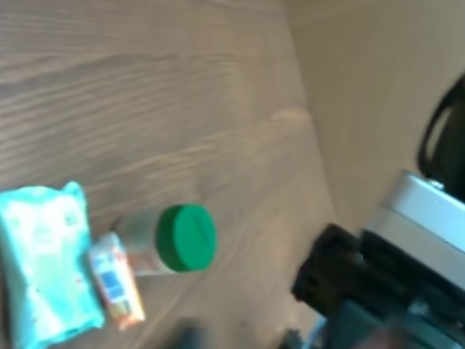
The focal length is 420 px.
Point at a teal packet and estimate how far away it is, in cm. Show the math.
Position in the image: (40, 217)
Edges: (33, 185), (62, 341)
Span in the image = sqrt((62 - 33)^2 + (341 - 185)^2) = 159 px
Physical span: about 12.7 cm
Distance from the camera = focal length * physical span / span in the image = 420 * 12.7 / 159 = 33.5 cm
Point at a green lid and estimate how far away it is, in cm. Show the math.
Position in the image: (186, 229)
Edges: (186, 205), (186, 270)
Span in the image = 270 - 205 = 65 px
Physical span: about 6.1 cm
Distance from the camera = focal length * physical span / span in the image = 420 * 6.1 / 65 = 39.4 cm
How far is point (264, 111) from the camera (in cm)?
77.3
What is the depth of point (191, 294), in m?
0.511
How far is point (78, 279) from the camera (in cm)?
34.7
